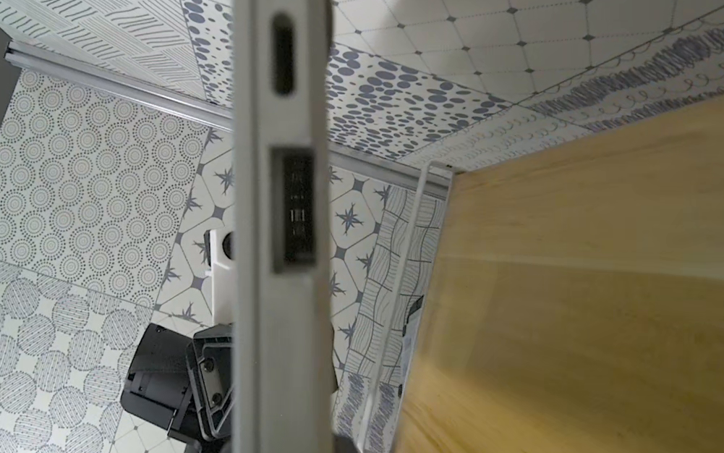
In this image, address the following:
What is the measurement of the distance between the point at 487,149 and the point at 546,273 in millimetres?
422

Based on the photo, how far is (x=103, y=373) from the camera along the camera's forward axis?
0.757m

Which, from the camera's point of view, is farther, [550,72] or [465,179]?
[550,72]

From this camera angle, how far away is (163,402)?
1.325ft

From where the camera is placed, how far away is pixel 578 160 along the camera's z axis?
24.7cm

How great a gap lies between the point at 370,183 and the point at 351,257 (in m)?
0.129

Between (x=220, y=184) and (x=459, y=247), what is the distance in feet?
1.877

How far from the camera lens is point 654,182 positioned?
7.95 inches

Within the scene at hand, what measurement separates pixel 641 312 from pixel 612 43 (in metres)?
0.223

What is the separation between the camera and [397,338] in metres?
0.885

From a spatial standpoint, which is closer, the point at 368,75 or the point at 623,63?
the point at 623,63

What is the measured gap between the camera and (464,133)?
0.614m

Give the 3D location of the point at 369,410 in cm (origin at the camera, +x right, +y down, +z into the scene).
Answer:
(0.4, 28.9, 86.6)

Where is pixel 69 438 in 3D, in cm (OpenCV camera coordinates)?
(-47.4, 31.8, 74.2)

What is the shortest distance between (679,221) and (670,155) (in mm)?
25

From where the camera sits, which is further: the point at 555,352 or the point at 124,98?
the point at 124,98

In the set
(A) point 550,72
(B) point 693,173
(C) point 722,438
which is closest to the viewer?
(C) point 722,438

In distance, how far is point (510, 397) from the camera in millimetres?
252

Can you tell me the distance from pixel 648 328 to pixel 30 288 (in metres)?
0.843

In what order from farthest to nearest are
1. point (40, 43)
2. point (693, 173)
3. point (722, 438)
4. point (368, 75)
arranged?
point (40, 43) > point (368, 75) > point (693, 173) > point (722, 438)

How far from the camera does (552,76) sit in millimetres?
415

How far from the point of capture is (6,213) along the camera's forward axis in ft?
2.374

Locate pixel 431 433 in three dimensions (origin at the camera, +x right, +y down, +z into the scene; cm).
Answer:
(3.9, 11.7, 32.0)
